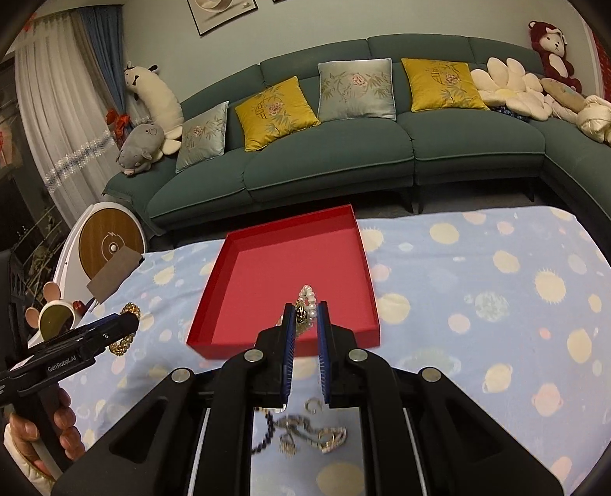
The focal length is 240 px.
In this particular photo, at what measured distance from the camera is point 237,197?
1.03 metres

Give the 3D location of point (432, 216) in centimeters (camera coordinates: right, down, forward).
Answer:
(22.8, -5.7, 38.7)

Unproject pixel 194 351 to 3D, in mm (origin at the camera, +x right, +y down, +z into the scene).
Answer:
(-169, 158, 312)

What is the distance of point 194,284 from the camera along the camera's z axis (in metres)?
0.43

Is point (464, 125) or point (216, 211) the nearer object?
point (464, 125)

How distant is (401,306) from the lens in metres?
0.28

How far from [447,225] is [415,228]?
2.39 inches

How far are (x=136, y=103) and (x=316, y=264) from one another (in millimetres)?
2227

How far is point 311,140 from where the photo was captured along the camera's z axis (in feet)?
3.18

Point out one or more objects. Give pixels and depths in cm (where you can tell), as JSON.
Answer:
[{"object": "pearl bracelet", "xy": [308, 300]}, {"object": "small mirror stand", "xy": [54, 319]}, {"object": "red tray", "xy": [282, 271], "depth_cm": 39.7}]

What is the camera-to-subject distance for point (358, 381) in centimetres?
7.0

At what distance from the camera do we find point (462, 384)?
179 millimetres

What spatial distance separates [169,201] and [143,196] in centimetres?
26.1

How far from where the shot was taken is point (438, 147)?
2.411ft

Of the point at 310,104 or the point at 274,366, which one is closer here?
the point at 274,366

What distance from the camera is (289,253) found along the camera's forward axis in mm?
427

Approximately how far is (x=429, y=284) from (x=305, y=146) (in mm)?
838

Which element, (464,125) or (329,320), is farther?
(464,125)
